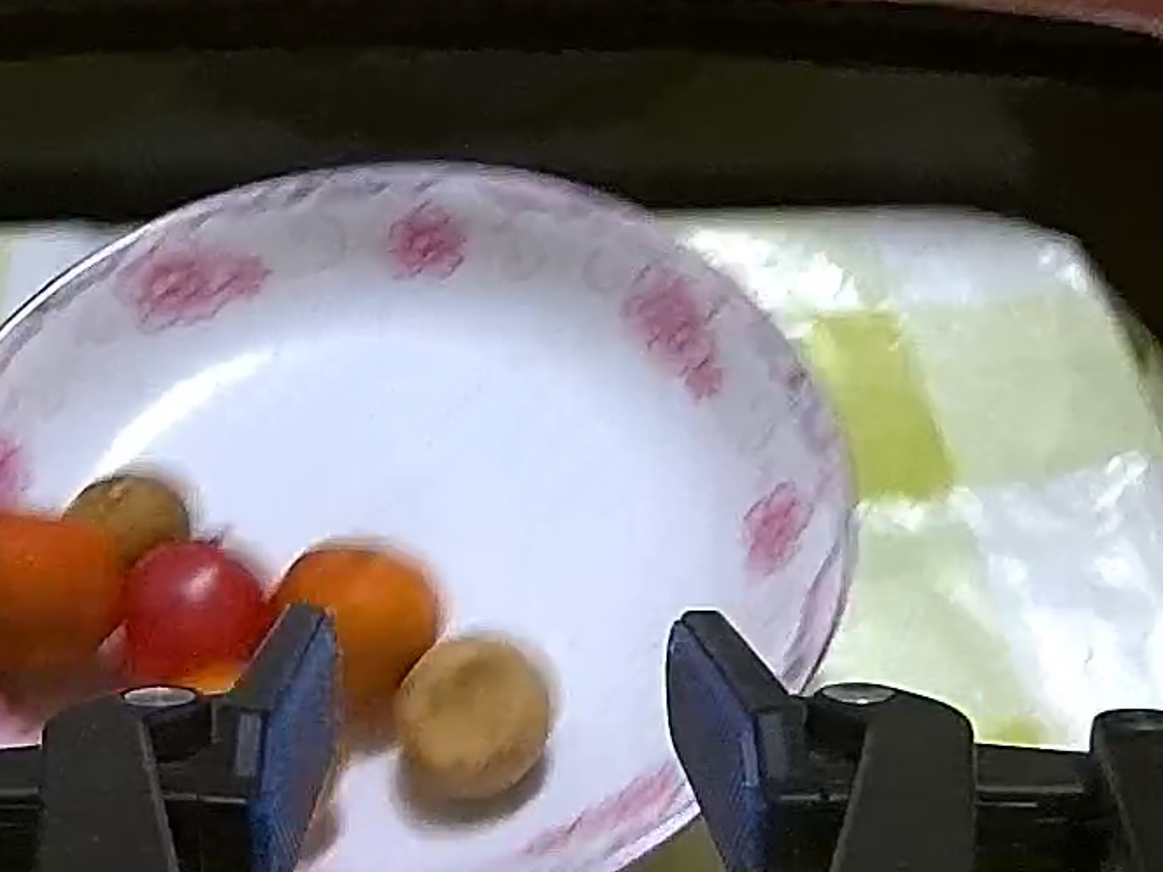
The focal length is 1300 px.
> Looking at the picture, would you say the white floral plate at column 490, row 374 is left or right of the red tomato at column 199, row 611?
right
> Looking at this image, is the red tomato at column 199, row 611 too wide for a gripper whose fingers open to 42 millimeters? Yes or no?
no
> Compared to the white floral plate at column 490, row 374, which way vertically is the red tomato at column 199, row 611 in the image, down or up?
down
